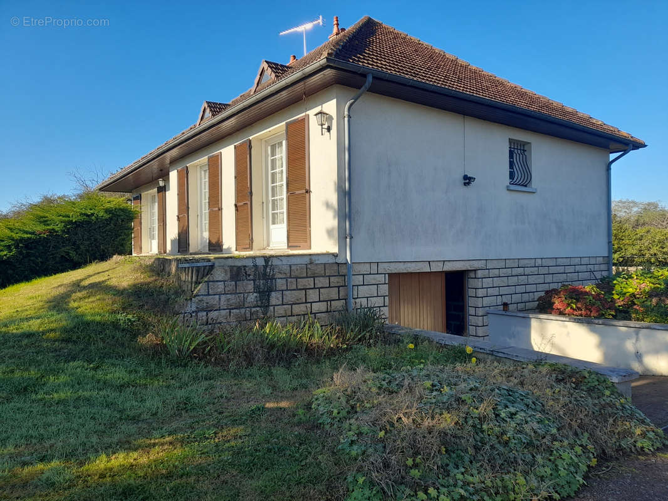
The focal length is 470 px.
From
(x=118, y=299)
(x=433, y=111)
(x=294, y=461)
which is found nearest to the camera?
(x=294, y=461)

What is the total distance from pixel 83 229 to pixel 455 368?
39.1 feet

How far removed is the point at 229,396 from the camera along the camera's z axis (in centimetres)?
412

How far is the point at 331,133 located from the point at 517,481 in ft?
18.1

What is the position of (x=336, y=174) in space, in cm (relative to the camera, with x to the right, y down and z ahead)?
(3, -115, 711)

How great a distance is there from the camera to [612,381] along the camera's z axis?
4.24 metres

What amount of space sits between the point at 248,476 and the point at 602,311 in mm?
7393

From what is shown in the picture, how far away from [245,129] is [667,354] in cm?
807

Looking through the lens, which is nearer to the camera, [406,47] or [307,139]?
[307,139]

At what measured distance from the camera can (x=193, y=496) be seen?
2.49 meters

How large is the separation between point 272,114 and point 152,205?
892 centimetres

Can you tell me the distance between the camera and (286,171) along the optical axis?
8.33m

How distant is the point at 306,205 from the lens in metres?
7.68

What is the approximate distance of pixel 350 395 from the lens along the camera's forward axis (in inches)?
147

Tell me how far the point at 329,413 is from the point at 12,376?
3.13 m

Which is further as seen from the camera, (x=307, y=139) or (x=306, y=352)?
(x=307, y=139)

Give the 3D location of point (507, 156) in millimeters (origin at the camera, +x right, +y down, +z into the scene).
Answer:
(3537, -1906, 9578)

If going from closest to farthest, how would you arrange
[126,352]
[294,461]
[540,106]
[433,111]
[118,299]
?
[294,461]
[126,352]
[118,299]
[433,111]
[540,106]

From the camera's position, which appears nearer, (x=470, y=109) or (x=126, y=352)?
(x=126, y=352)

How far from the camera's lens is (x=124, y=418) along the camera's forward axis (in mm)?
3559

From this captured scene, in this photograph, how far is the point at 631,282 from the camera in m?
8.50

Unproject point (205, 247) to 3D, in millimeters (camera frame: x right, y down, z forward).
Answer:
(-3109, -68, 11367)

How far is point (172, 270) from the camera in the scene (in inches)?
255
